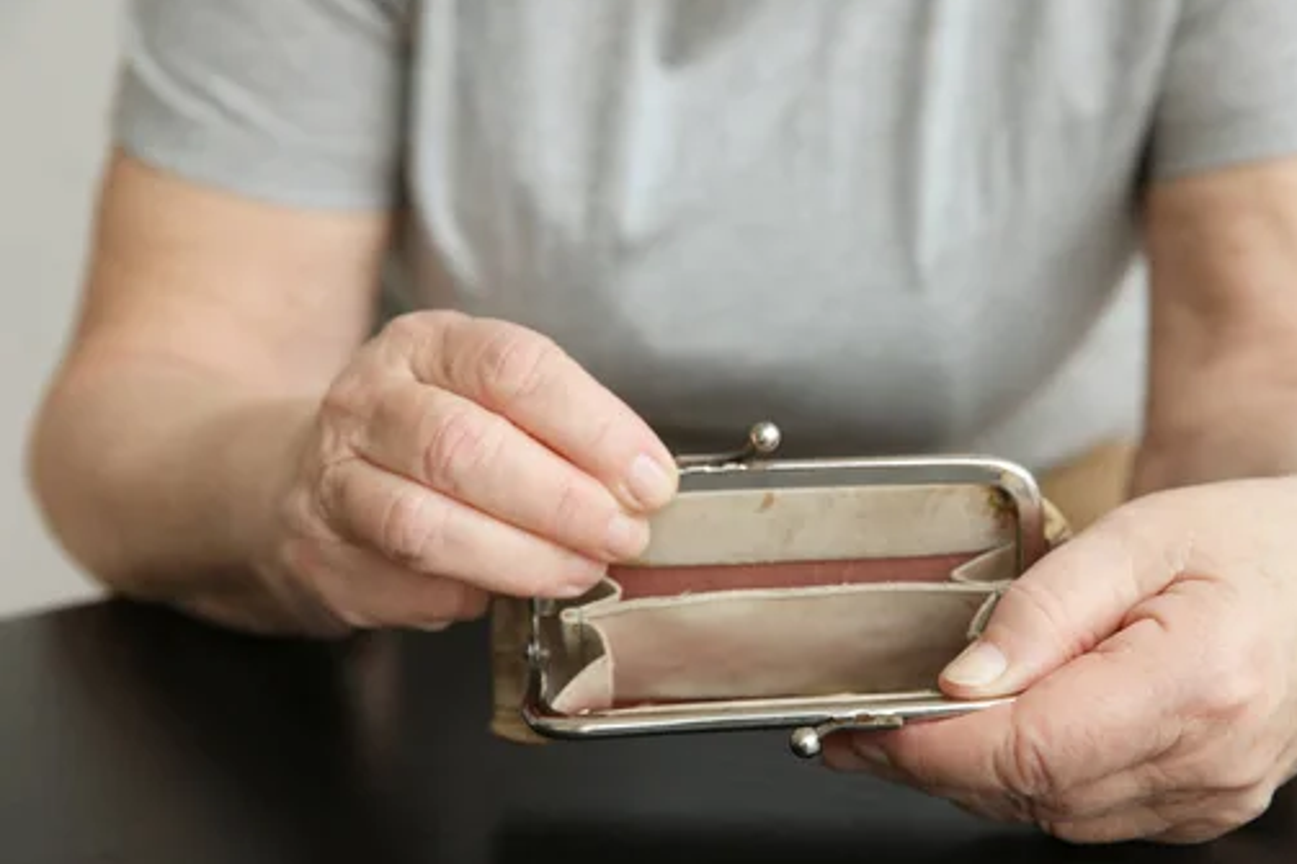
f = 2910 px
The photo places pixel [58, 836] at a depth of 591 millimeters.
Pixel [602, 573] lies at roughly 602 millimeters from the camera.
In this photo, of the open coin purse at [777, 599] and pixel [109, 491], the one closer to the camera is the open coin purse at [777, 599].
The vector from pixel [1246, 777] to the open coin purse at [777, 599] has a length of 101 millimeters.
